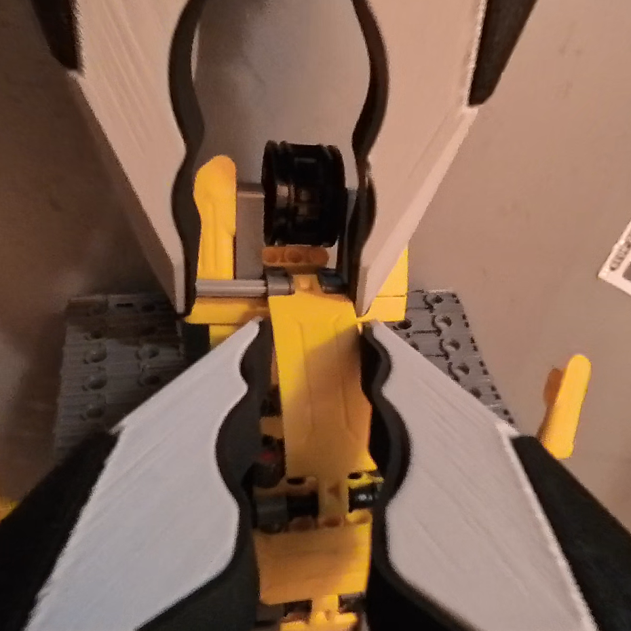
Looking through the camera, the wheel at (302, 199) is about 16.3 cm away.
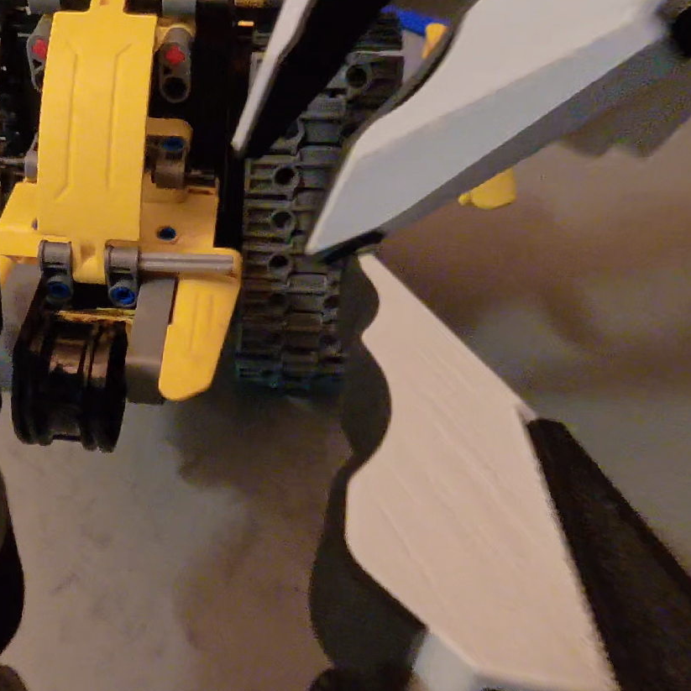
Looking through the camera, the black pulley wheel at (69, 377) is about 13.4 cm away.
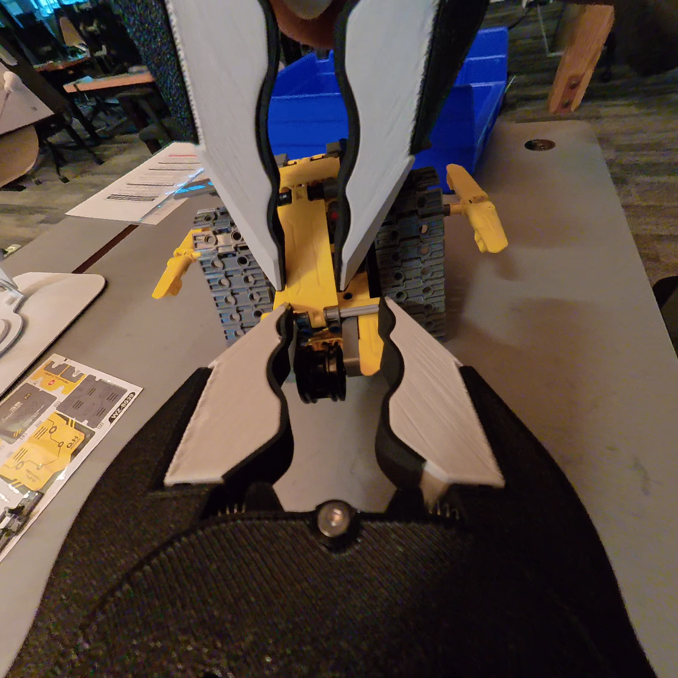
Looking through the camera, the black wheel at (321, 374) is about 13.5 cm away.
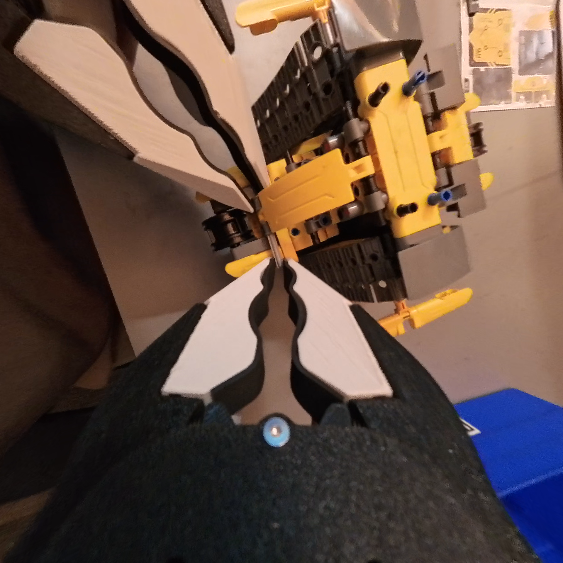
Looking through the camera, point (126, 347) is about 28.0 cm away.
